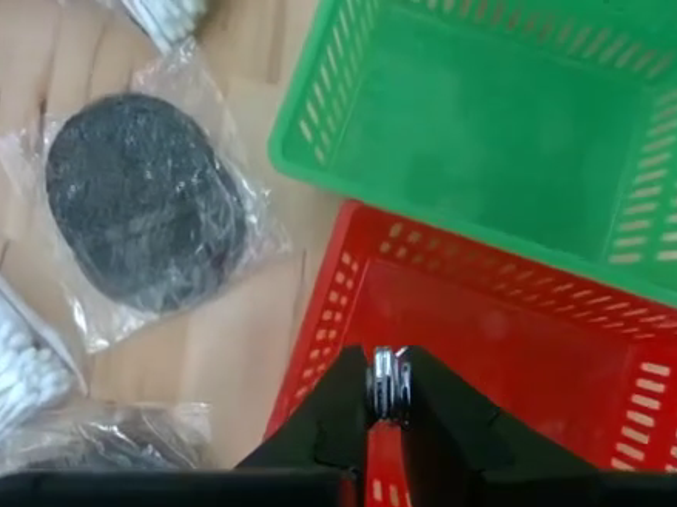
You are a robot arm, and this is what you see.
### The dark disc seen at (145, 202): how wide? Give it in cm. Roughly is fine. Answer in JSON.
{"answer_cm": 7}

